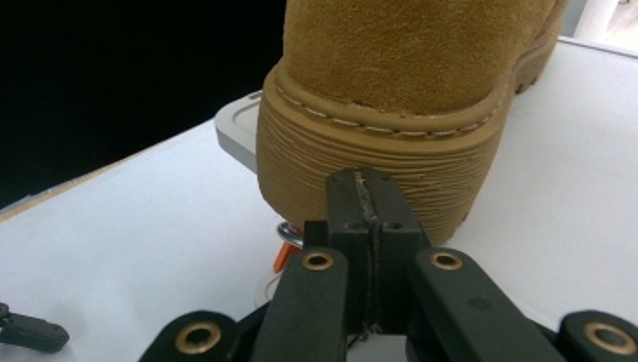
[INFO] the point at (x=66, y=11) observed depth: 89.6 centimeters
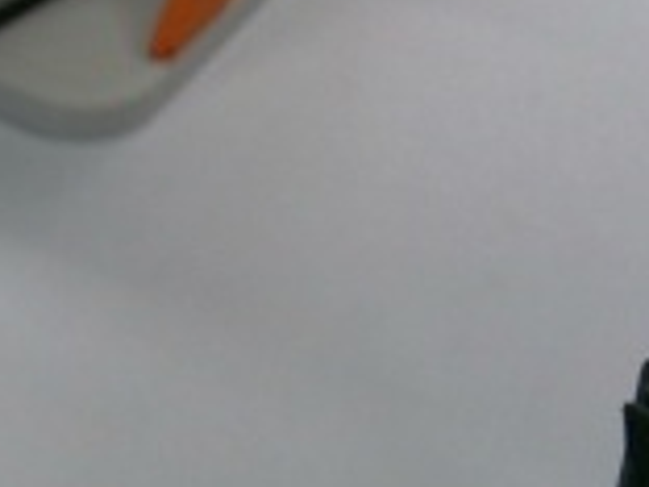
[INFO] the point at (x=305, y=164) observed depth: 24.7 centimeters
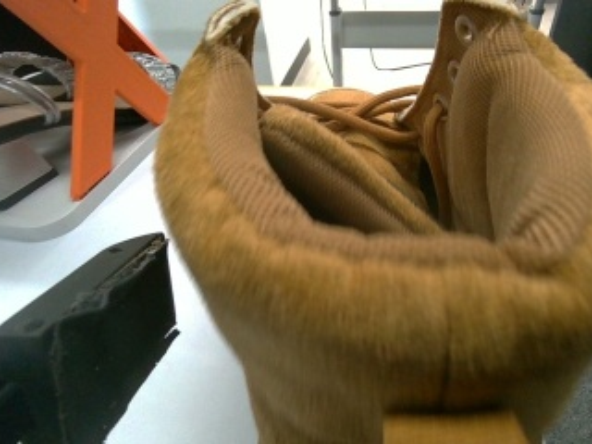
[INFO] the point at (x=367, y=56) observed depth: 215.5 centimeters
